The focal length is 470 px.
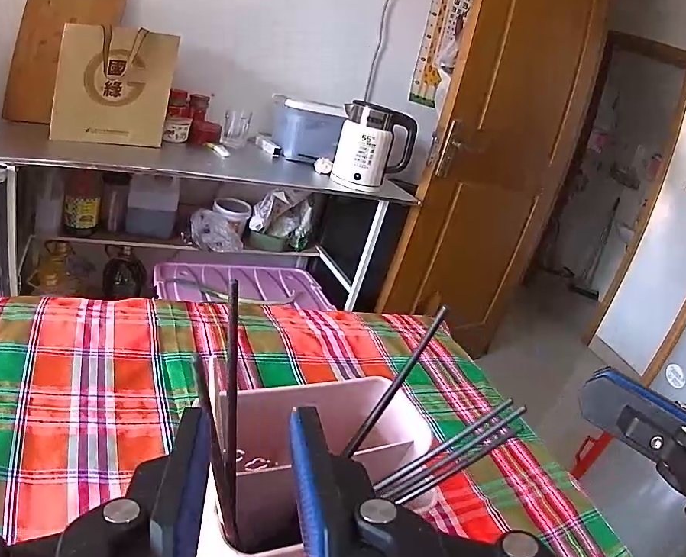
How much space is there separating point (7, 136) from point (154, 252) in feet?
2.075

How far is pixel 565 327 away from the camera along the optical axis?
9.632ft

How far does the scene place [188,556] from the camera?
0.069 m

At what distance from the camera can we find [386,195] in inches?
51.66

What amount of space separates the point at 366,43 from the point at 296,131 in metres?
0.490

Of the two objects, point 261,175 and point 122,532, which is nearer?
point 122,532

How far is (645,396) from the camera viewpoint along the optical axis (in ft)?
0.552

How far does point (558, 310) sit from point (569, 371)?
86.8cm

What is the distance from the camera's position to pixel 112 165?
0.944 metres

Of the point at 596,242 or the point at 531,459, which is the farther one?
the point at 596,242

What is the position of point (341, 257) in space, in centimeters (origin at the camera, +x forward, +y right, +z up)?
(157.5, -0.6, 7.0)

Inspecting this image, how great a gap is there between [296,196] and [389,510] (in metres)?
1.488

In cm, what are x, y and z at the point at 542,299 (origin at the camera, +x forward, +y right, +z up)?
(322.9, 147.0, -13.7)

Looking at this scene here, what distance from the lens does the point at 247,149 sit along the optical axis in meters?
1.386

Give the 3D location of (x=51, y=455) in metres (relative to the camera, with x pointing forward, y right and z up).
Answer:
(0.311, -0.234, -0.146)

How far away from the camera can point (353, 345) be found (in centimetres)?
61.6

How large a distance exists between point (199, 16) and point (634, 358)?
9.509ft

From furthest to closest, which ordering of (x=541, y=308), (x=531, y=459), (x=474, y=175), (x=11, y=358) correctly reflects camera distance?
(x=541, y=308) > (x=474, y=175) > (x=531, y=459) > (x=11, y=358)

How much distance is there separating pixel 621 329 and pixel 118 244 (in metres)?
2.812

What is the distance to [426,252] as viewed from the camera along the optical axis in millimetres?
1547

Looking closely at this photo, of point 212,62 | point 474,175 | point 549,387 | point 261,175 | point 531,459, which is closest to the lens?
point 531,459

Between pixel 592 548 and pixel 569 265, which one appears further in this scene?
pixel 569 265

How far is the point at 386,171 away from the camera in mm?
1313
